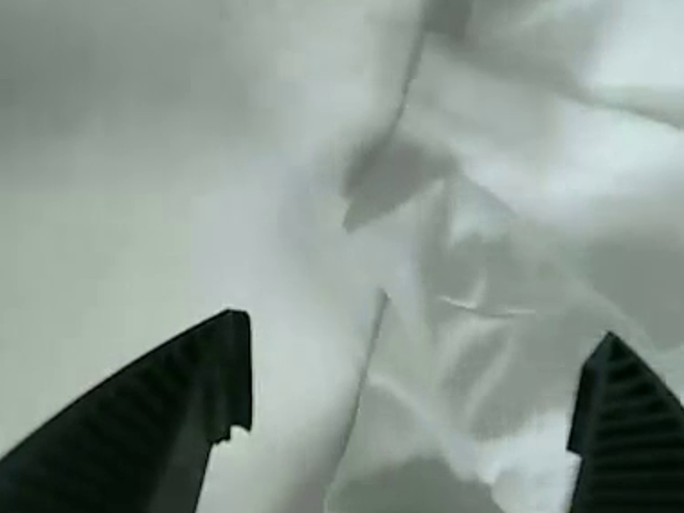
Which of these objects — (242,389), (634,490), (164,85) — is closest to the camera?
(634,490)

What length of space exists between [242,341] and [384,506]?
0.276ft

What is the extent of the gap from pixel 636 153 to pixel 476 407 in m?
0.065

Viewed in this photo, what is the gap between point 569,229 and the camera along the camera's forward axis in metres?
0.177

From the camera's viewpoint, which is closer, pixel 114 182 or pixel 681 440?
pixel 681 440

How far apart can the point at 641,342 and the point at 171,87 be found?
11.7cm

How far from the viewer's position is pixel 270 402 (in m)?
0.179

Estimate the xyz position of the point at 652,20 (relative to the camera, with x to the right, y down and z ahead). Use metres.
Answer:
(0.063, -0.048, 0.167)

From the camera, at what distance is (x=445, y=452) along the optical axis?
189 millimetres

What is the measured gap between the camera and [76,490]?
0.090m

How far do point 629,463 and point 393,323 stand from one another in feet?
0.273

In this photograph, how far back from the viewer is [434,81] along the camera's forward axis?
0.164 m

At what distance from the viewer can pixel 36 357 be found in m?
0.168

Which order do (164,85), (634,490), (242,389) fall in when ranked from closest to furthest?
(634,490) < (242,389) < (164,85)

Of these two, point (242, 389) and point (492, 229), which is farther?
point (492, 229)

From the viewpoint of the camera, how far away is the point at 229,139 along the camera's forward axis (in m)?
0.161

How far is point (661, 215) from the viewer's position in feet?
0.588

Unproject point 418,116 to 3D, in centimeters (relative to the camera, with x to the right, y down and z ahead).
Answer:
(1.6, -2.9, 16.5)

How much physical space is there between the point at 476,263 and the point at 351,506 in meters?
0.064

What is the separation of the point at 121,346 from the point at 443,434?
0.246 ft

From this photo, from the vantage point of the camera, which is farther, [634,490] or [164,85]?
[164,85]

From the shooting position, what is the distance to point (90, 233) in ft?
0.533

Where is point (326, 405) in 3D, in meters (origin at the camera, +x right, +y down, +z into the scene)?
(-0.003, 0.033, 0.182)
